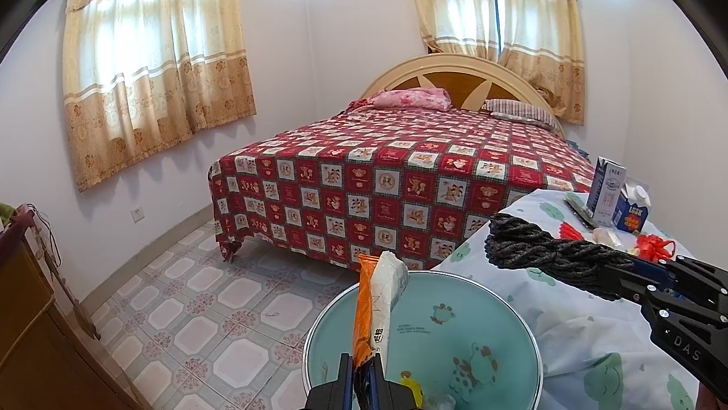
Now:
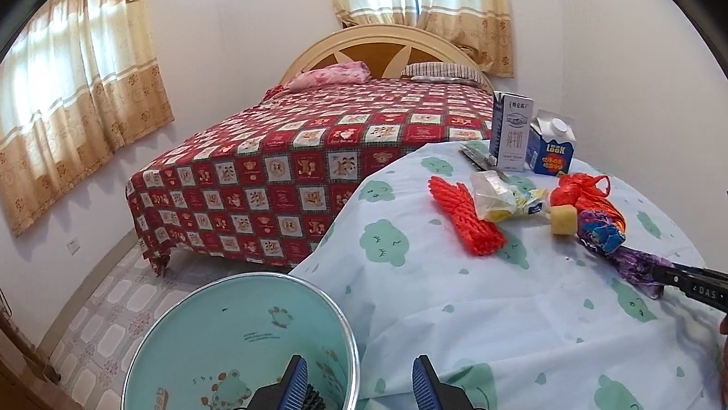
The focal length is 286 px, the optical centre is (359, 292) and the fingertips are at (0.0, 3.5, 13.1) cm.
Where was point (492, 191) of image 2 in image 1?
[611, 244]
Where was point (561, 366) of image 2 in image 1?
[650, 363]
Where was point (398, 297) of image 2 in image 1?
[558, 307]
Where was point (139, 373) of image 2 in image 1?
[319, 345]
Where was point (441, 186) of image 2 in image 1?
[571, 232]
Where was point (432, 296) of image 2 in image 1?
[578, 310]
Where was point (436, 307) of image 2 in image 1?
[583, 317]
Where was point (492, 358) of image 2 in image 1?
[619, 351]
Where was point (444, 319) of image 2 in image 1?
[590, 324]
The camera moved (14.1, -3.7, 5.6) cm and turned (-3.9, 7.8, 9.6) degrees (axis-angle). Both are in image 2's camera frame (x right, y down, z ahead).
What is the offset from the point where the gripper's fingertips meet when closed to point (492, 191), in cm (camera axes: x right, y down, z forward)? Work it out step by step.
Match in image 1: (611, 244)
Lens distortion: too large to triangulate
Depth ≈ 21.9 cm
Right of the camera ≈ 11.6 cm
Down from the camera ≈ -8.8 cm
Offset = (right, down, depth) - fingertips = (11.6, -8.8, 21.9) - (0.0, 3.5, 13.1) = (11.6, -12.3, 8.8) cm
Is that point where the fingertips would close? no
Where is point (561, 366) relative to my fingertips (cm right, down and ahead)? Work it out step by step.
Match in image 1: (650, 363)
Lens distortion: large, but it mostly cancels out here
With the camera's turn undone = (650, 363) rotated by (3.9, -7.8, -9.6) degrees = (583, 296)
Disparity in y = 296 - 366 = -70 px
Pixels from centre = 296 - 292 = 4 px
Depth = (focal length × move down - pixels from centre × move ahead) / disparity = (286 × (-3.7) - 4 × 5.6) / (-70) = (-1058.2 - 22.4) / (-70) = -1080.6 / (-70) = 15.4 cm
Right of the camera ≈ 13.8 cm
Down from the camera ≈ 5.1 cm
Offset = (right, down, depth) - fingertips = (13.8, 5.1, 15.4) - (0.0, 3.5, 13.1) = (13.8, 1.6, 2.3) cm
Is that point where the fingertips would close? no
